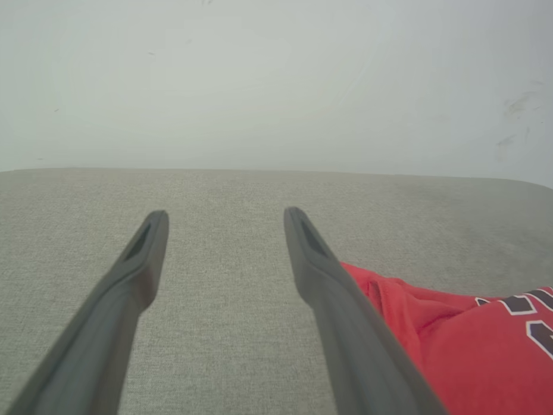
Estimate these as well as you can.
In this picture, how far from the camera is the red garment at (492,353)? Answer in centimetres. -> 22.1 cm
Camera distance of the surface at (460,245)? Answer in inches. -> 14.9 in
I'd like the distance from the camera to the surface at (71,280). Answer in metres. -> 0.254 m
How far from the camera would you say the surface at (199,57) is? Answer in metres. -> 0.548 m
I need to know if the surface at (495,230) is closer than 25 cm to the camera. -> No
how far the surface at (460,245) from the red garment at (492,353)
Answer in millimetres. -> 181 mm
